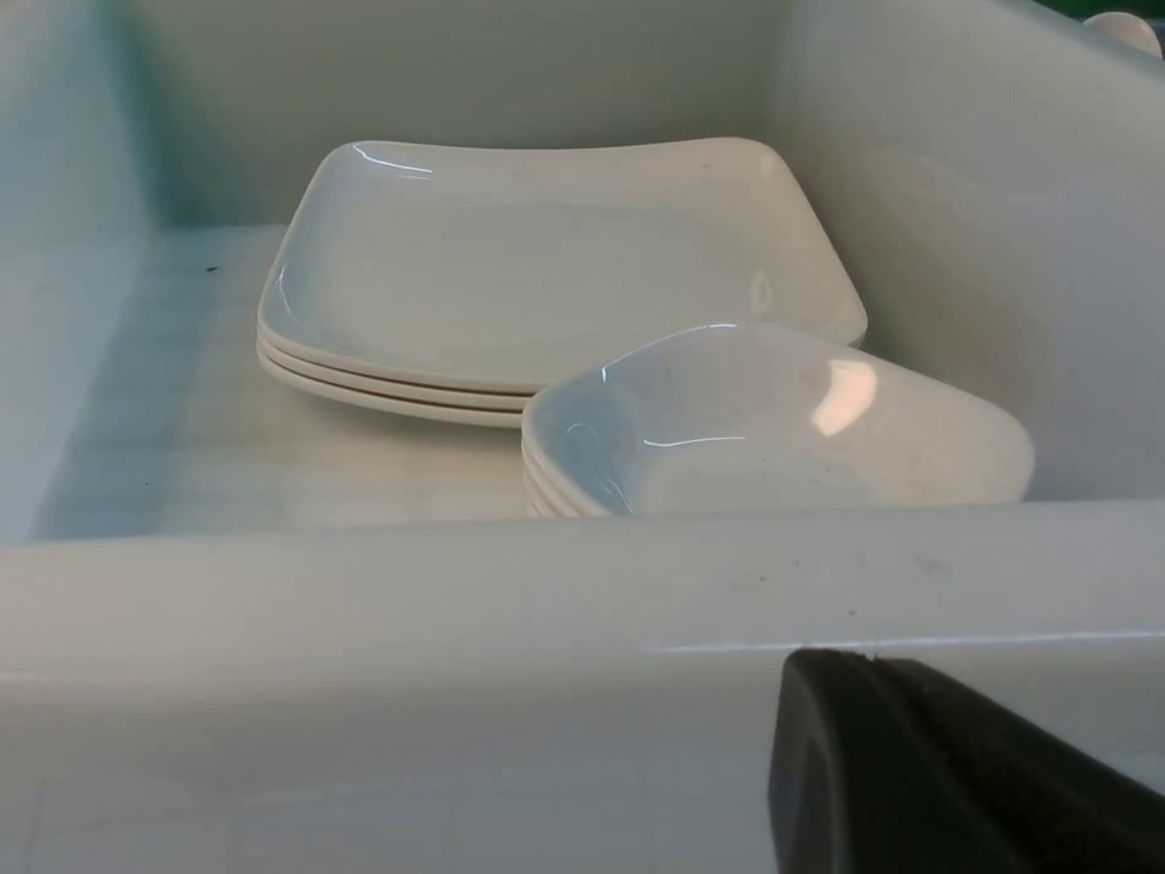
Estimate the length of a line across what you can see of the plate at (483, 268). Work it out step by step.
Physical size ≈ 23.5 cm
Opposite edges: (271, 270), (841, 264)
Apparent size = sqrt((841 - 271)^2 + (270 - 264)^2) = 570 px
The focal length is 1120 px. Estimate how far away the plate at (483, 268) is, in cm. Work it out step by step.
Depth = focal length * physical size / apparent size = 1120 * 23.5 / 570 = 46.2 cm
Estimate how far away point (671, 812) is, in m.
0.15
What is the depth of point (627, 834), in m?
0.15
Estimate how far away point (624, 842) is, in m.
0.15
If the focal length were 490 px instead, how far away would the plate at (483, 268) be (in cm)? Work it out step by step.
Depth = focal length * physical size / apparent size = 490 * 23.5 / 570 = 20.2 cm
